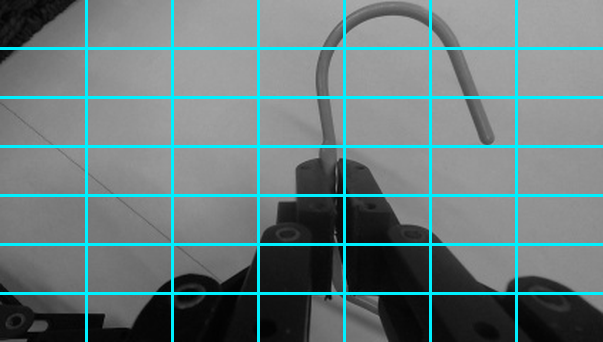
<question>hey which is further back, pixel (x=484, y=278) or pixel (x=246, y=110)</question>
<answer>pixel (x=246, y=110)</answer>
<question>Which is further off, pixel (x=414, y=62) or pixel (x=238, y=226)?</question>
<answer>pixel (x=414, y=62)</answer>
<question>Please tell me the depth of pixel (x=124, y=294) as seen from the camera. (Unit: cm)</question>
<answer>15.5</answer>
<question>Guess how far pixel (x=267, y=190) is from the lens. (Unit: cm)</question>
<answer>17.0</answer>
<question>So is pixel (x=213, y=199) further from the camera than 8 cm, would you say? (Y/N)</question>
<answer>Y.</answer>
